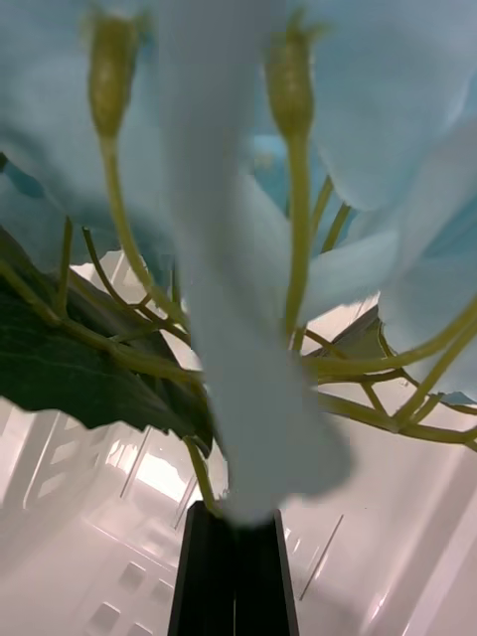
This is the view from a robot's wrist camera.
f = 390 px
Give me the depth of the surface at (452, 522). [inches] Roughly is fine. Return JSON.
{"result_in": 10}
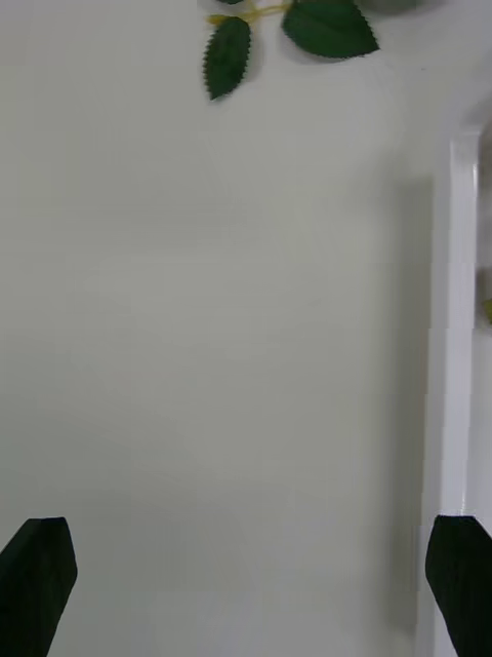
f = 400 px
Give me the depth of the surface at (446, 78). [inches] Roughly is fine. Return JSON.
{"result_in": 9}
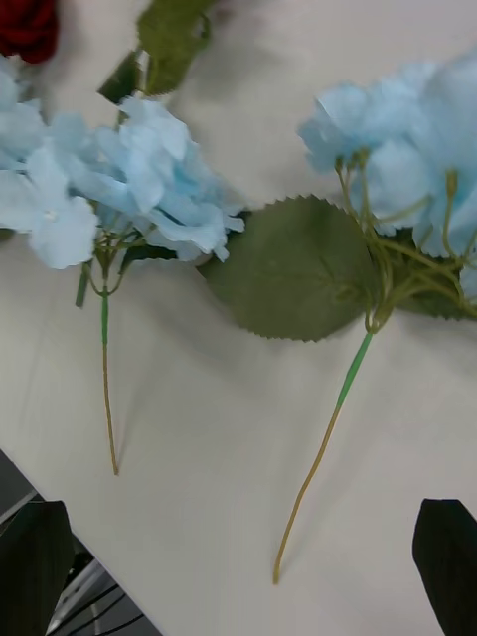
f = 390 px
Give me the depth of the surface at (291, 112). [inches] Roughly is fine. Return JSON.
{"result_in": 10}
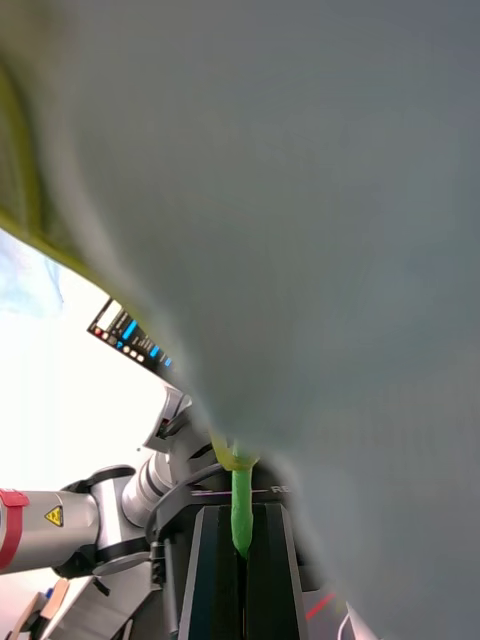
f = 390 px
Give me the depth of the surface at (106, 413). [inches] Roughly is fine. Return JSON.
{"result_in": 100}
